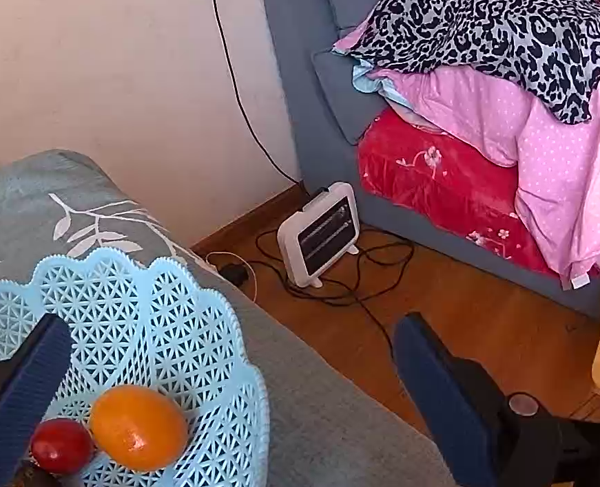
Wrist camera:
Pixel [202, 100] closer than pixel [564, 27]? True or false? False
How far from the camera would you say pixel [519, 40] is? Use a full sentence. Looking through the camera, pixel [519, 40] is about 0.8 m away.
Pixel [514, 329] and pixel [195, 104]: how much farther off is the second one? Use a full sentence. The range offset of pixel [195, 104] beyond pixel [514, 329] is 0.2 m.
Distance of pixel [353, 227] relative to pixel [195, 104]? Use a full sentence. The distance of pixel [195, 104] from pixel [353, 227] is about 0.6 m.
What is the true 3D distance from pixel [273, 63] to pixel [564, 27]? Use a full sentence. The actual distance between pixel [273, 63] and pixel [564, 27] is close to 1.0 m.
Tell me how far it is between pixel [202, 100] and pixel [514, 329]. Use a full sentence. The Euclidean distance from pixel [202, 100] to pixel [514, 329] measures 1.2 m.
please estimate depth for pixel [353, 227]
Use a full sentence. Relative to the camera, pixel [353, 227] sits at a depth of 1.4 m.
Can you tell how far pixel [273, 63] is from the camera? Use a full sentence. Pixel [273, 63] is at a depth of 1.4 m.
